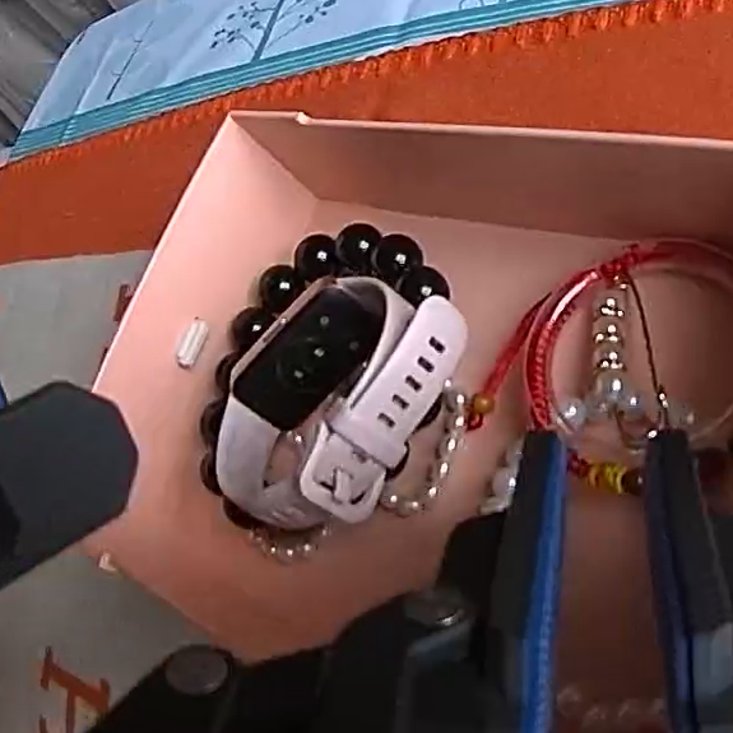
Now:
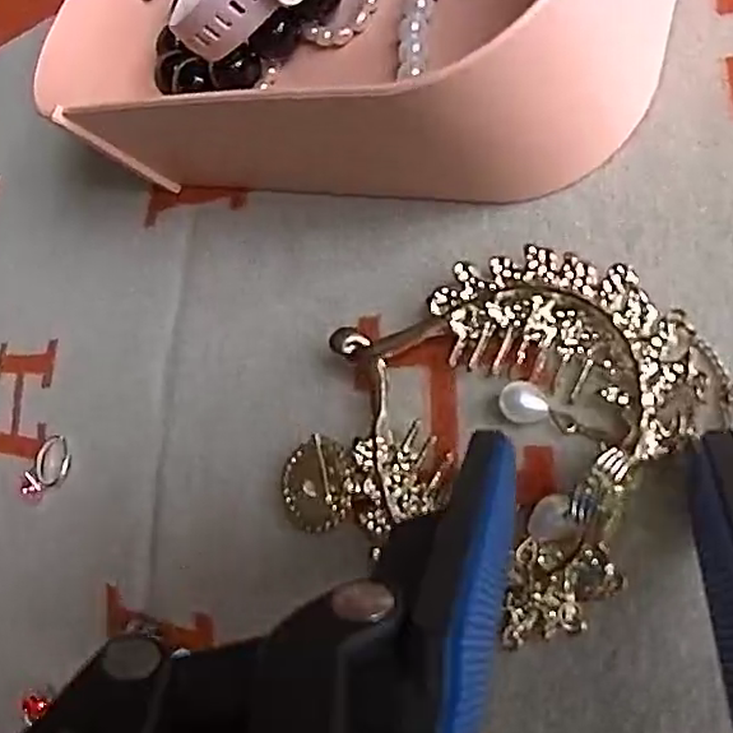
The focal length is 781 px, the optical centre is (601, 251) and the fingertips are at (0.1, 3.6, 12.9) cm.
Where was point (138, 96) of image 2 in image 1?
[178, 514]
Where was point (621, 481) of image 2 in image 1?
out of view
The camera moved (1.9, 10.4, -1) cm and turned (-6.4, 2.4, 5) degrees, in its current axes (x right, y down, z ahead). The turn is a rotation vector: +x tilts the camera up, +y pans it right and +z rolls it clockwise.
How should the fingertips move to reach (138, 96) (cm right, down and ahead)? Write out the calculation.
Match in image 1: (178, 514)
Lens distortion: too large to triangulate
Depth by eye ≈ 21.3 cm
Right of the camera ≈ -14.7 cm
Down from the camera ≈ -4.9 cm
From the fingertips = (right, down, depth) − fingertips = (-14.7, -4.9, 21.3) − (0.1, 3.6, 12.9) = (-14.8, -8.5, 8.4) cm
Would the fingertips close on that exact spot? no
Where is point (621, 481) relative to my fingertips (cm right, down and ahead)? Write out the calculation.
Match in image 1: out of view, so can't triangulate
Depth by eye ≈ 12.9 cm
Right of the camera = (x − centre x) × depth / focal length = (621 − 601) × 12.9 / 781 = 0.3 cm
Down from the camera = (y − centre y) × depth / focal length = (481 − 251) × 12.9 / 781 = 3.8 cm
From the fingertips = (right, down, depth) − fingertips = (0.3, 3.8, 12.9) − (0.1, 3.6, 12.9) = (0.2, 0.2, 0.0) cm
Would the fingertips close on that exact spot? yes
